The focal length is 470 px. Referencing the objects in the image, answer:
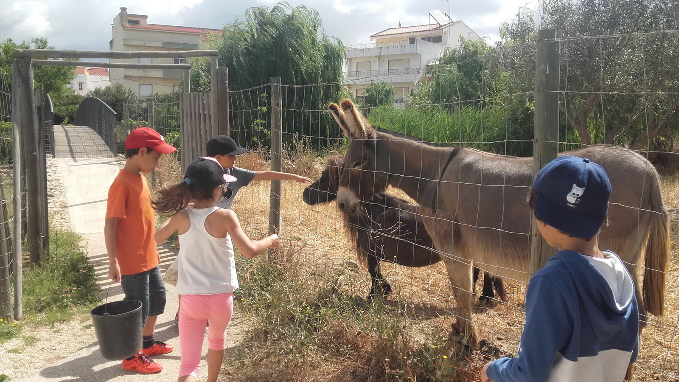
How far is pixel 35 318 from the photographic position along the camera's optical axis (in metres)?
4.50

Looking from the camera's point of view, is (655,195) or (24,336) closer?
(655,195)

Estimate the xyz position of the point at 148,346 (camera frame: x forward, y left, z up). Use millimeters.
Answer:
(3799, 1546, -1261)

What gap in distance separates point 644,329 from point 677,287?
1.01 m

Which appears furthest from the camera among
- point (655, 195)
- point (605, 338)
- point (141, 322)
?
point (141, 322)

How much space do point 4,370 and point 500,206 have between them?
3909mm

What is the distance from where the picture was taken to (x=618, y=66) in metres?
9.55

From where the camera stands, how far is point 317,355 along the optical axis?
11.1 ft

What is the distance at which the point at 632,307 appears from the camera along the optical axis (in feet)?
4.61

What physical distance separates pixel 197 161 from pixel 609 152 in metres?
2.40

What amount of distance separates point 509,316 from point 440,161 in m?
1.65

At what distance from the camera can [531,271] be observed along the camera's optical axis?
2555 millimetres

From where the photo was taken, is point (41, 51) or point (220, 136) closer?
point (220, 136)

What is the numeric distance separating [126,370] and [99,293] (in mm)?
1938

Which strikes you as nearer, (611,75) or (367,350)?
(367,350)

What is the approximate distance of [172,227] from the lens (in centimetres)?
274

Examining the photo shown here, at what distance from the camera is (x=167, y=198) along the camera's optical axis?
8.71 feet

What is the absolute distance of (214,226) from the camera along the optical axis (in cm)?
268

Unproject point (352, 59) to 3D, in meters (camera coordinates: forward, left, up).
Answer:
(64.50, -1.78, 18.09)

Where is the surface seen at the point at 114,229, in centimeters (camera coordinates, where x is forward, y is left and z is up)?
(329, 157, -27)

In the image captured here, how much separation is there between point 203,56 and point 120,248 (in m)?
2.69

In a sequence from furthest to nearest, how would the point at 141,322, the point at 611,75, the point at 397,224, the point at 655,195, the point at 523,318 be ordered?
1. the point at 611,75
2. the point at 397,224
3. the point at 523,318
4. the point at 141,322
5. the point at 655,195

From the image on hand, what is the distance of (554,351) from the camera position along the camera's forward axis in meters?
1.31
